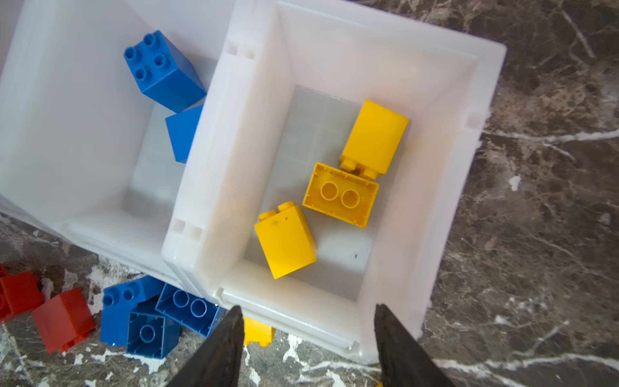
Prompt: Would moving the gripper rightward in the image take it from the blue lego located at (164, 73) toward the yellow lego located at (379, 126)?
Response: yes

Prompt: Which direction, as seen by the camera, would carry the yellow brick located at (340, 195) away from the blue lego located at (164, 73) rather than toward it: right or left?
Response: right

